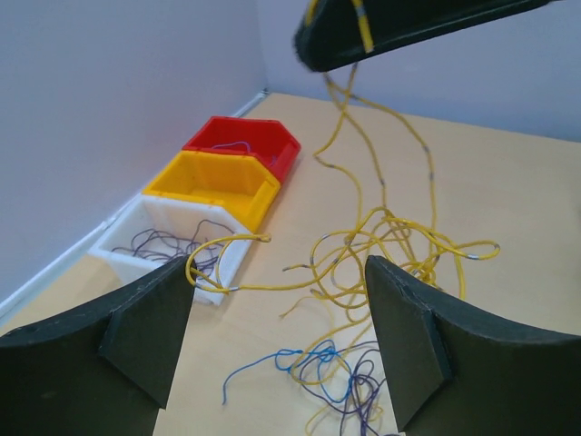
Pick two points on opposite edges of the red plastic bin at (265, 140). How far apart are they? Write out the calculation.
True span ≈ 18.2 cm
Edges: (204, 126), (295, 157)
Apparent span = √((295 − 204)² + (157 − 126)²) = 96 px
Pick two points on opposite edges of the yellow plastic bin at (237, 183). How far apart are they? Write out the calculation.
True span ≈ 18.4 cm
Edges: (168, 165), (272, 201)
Apparent span = √((272 − 168)² + (201 − 165)²) = 110 px
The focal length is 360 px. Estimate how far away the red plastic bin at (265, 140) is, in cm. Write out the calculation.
Depth = focal length × true span ÷ apparent span = 360 × 18.2 ÷ 96 = 68.2 cm
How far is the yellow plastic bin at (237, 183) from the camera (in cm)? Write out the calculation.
Depth = focal length × true span ÷ apparent span = 360 × 18.4 ÷ 110 = 60.2 cm
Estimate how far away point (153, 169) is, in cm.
69.3
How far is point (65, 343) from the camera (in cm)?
6.6
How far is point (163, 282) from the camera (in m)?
0.12
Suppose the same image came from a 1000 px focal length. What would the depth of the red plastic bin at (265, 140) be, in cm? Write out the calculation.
Depth = focal length × true span ÷ apparent span = 1000 × 18.2 ÷ 96 = 189.6 cm
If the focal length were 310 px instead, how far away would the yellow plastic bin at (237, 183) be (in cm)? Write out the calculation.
Depth = focal length × true span ÷ apparent span = 310 × 18.4 ÷ 110 = 51.9 cm
